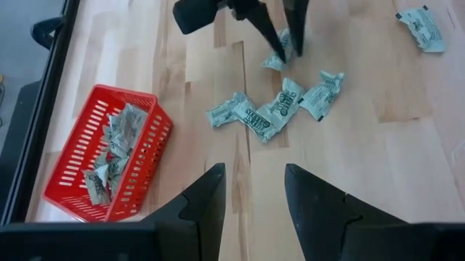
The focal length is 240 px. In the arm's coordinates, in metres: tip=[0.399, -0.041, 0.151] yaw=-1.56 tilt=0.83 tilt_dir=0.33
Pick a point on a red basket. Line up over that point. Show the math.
Red basket: pixel (65, 194)
Going straight down, the gripper lands at: (291, 208)
Error right in the picture: about -0.267 m
Error up in the picture: about 0.021 m
Picture right, in the arm's axes = (cos(yaw), sin(yaw)) = (cos(-1.56), sin(-1.56)) = (0.011, -1.000)
Picture up, in the arm's axes = (-sin(yaw), cos(yaw)) = (1.000, 0.011)
Move = error right * picture right + error up * picture up = -0.267 * (0.011, -1.000) + 0.021 * (1.000, 0.011) = (0.018, 0.267) m
Target = tip + move = (0.399, -0.041) + (0.018, 0.267) = (0.417, 0.226) m
Distance to move = sqrt(0.018^2 + 0.267^2) = 0.268 m
Lined up already (within 0.02 m)? 0.268 >= 0.02, so no
